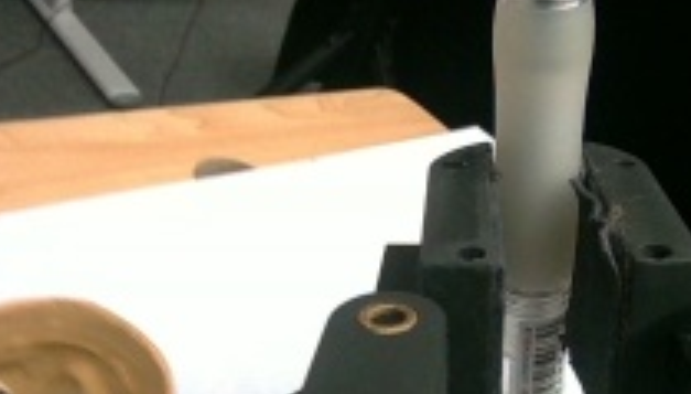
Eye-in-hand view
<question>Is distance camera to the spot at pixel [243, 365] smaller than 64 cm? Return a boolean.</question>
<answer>true</answer>
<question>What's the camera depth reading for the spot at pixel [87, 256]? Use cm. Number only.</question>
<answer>36</answer>
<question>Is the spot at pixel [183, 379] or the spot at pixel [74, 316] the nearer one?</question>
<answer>spot at pixel [74, 316]</answer>
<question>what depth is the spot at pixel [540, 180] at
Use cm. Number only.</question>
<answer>9</answer>
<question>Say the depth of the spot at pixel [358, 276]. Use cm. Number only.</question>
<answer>42</answer>
